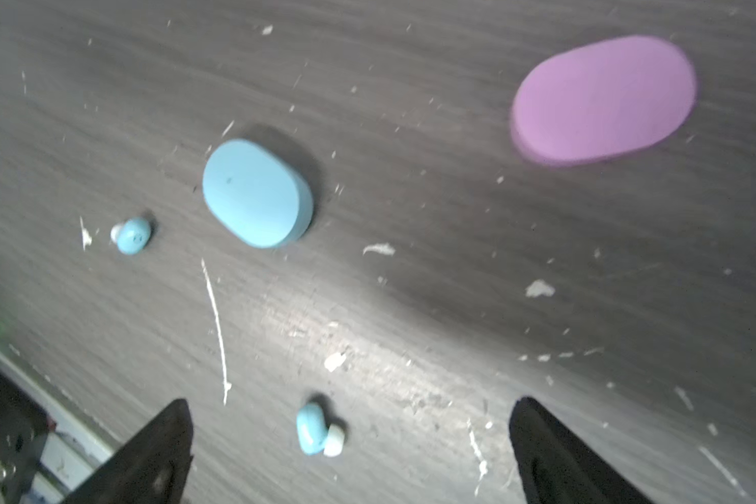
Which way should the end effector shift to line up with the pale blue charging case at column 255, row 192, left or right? left
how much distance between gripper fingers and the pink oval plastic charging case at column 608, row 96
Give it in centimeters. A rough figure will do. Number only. 14
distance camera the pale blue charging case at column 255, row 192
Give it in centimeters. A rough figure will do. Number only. 17
